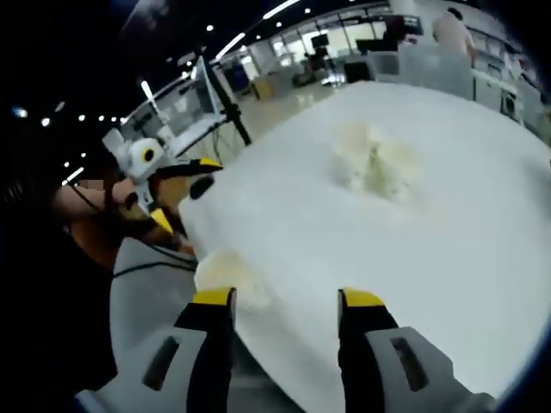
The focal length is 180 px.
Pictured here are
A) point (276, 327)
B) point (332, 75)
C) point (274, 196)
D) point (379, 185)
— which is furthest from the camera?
point (332, 75)

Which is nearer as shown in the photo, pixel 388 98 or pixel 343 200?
pixel 343 200

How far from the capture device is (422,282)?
0.175 metres

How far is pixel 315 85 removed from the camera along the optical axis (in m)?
4.060

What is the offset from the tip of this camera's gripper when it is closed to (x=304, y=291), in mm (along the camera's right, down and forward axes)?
(17, 59, 109)

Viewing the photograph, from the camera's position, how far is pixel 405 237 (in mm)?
227

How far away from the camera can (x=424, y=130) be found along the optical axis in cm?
36.7

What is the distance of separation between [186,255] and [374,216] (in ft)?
1.261

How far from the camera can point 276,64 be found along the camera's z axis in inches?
157.95

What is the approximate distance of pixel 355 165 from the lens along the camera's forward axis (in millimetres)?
284

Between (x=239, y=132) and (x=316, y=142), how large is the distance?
41.9 cm

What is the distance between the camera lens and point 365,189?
1.042 ft

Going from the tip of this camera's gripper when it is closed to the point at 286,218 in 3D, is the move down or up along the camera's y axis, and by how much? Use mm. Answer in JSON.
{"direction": "up", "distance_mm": 37}

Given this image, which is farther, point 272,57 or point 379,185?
point 272,57

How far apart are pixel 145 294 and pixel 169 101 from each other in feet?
20.133

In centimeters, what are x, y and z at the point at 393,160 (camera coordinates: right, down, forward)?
(16.4, -7.3, 23.1)

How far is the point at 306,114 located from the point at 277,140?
0.215m

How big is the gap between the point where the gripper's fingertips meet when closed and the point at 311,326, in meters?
0.120

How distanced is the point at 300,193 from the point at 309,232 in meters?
0.104

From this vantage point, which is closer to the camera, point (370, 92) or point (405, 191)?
point (405, 191)

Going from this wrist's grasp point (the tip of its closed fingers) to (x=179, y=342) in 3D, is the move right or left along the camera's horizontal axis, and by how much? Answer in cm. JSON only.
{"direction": "left", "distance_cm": 5.2}

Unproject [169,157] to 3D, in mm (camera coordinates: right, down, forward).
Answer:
(-228, -104, 301)

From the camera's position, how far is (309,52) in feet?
11.544

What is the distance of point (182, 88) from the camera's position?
4.138 m

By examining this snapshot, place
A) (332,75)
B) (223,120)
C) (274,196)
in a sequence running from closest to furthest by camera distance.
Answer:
(274,196), (223,120), (332,75)

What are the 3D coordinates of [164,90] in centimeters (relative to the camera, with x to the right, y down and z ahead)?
(-366.5, -362.7, 378.4)

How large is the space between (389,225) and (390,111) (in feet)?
1.599
